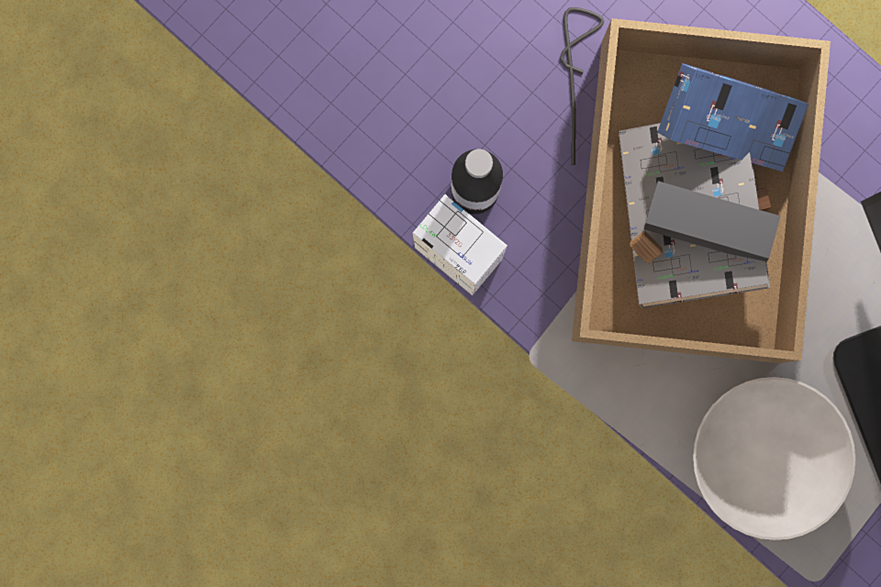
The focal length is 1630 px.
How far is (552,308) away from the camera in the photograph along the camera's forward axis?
202.3 centimetres

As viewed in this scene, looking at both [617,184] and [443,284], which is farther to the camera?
[443,284]

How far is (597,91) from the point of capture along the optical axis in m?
2.02

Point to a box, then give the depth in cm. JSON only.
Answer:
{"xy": [731, 117], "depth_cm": 193.3}

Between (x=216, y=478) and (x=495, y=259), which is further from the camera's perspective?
(x=216, y=478)

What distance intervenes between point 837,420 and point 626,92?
481 mm

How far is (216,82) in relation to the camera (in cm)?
286.0

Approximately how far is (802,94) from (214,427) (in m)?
1.26

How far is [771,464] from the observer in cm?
200.3

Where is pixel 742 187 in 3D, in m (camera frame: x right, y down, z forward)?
(0.362, -0.127, 1.948)

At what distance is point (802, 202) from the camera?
1.94 metres

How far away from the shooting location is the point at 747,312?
201.8 centimetres

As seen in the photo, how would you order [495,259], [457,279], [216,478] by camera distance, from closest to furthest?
1. [495,259]
2. [457,279]
3. [216,478]

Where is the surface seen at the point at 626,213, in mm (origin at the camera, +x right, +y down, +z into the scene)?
(232, -100, 2027)

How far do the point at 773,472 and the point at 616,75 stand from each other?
53.1 cm

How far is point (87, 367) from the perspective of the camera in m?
2.83

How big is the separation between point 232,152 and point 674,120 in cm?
113.4

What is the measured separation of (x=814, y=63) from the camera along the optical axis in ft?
6.41
